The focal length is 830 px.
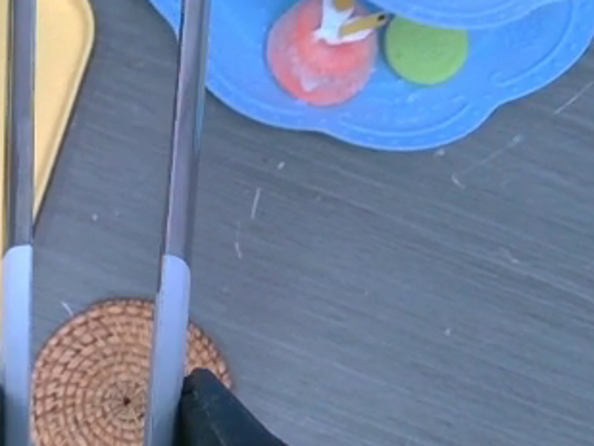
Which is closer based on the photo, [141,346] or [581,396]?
[141,346]

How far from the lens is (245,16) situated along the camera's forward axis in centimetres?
46.0

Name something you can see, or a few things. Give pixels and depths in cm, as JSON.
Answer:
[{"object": "blue stand", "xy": [529, 66], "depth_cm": 48.0}]

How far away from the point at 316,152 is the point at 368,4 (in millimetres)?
78

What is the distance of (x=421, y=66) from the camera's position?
46.9 centimetres

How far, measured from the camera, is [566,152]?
497 millimetres

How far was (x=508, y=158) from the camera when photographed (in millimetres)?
488

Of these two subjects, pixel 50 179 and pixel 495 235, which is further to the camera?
pixel 495 235

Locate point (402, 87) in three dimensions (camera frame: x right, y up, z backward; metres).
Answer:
(0.052, 0.071, -0.471)

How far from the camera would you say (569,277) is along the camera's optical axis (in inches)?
19.17

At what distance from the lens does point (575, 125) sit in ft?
1.641

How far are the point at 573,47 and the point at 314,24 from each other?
0.140 metres

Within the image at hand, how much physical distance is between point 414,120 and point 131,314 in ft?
0.585

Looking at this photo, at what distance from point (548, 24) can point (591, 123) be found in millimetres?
60

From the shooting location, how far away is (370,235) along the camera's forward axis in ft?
1.522

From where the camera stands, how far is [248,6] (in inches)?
18.15

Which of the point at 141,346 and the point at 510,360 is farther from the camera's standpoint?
the point at 510,360

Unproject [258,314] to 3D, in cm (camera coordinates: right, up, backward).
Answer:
(-2.2, -4.8, -44.3)
